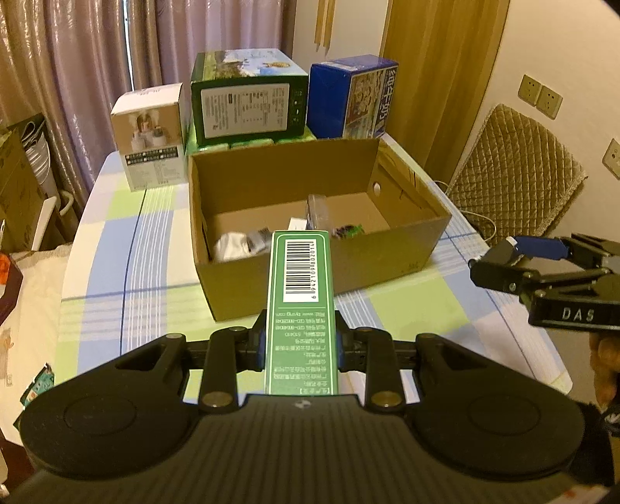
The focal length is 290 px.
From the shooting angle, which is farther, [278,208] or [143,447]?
[278,208]

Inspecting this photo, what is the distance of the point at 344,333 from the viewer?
110 mm

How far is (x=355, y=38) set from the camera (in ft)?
2.36

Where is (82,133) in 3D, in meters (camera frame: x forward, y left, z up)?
(1.138, 1.184, 0.610)

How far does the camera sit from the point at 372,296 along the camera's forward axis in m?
0.42

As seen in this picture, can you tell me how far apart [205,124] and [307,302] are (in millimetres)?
436

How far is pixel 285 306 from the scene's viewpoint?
123mm

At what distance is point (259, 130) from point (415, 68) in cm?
55.7

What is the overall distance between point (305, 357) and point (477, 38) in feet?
3.50

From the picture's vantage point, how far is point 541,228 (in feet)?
2.19

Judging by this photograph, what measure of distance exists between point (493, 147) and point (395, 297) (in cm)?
77.3

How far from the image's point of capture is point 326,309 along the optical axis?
0.400 ft

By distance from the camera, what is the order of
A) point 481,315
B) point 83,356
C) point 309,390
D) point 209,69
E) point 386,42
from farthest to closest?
1. point 386,42
2. point 209,69
3. point 481,315
4. point 83,356
5. point 309,390

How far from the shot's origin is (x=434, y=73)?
716 mm

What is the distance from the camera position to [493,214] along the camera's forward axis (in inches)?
33.65

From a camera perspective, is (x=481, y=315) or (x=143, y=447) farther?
(x=481, y=315)

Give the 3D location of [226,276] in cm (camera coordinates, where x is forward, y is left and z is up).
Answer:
(29.8, 7.9, -3.2)
